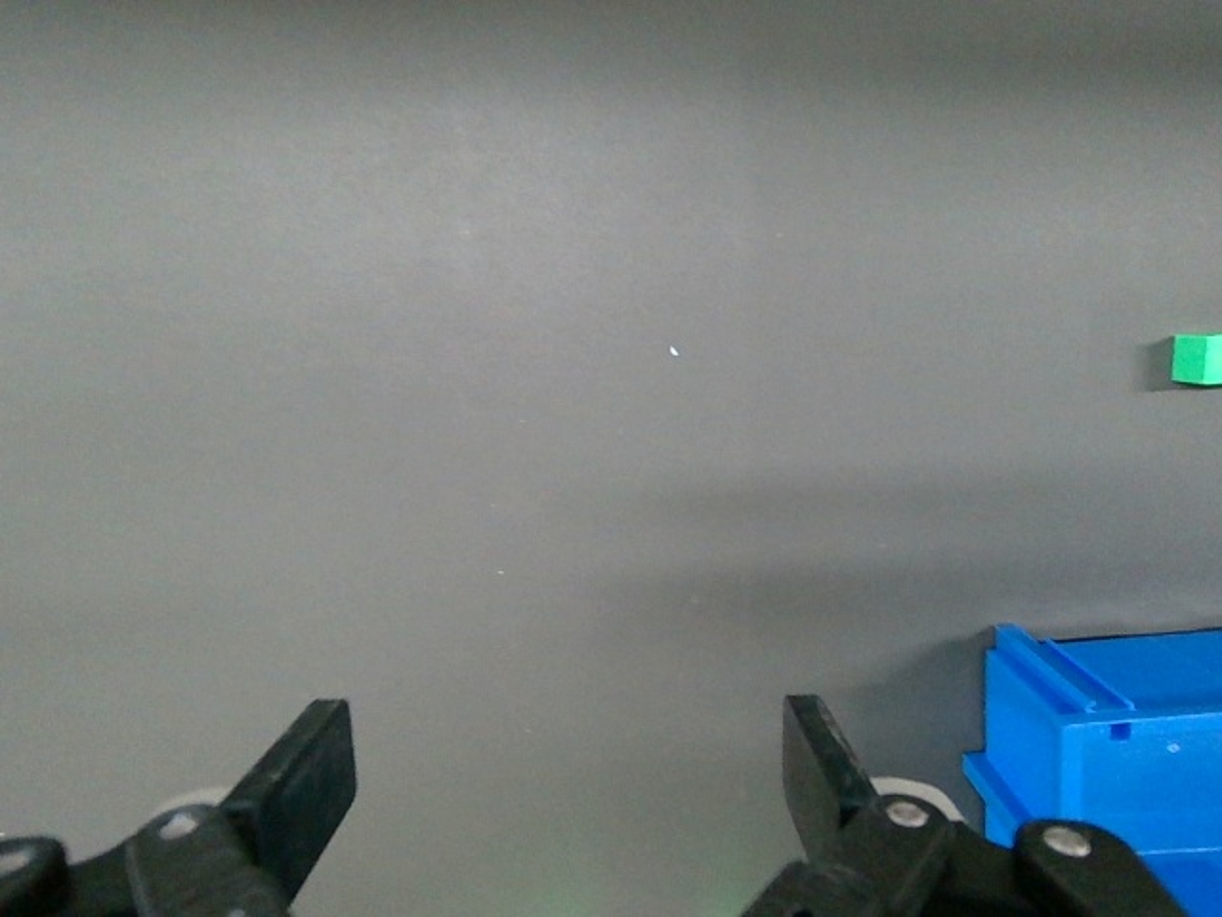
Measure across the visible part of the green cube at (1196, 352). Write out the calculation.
Real size ~ 3.6 cm
Opposite edges: (1196, 335), (1196, 384)
Apparent size = 384 - 335 = 49 px
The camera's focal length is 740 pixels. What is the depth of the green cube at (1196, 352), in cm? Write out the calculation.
Depth = focal length * real size / apparent size = 740 * 3.6 / 49 = 54.4 cm
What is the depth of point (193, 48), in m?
0.524
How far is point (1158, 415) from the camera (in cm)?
56.7
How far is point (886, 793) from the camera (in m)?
0.114
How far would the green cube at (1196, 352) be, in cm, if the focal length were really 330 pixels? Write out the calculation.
Depth = focal length * real size / apparent size = 330 * 3.6 / 49 = 24.2 cm
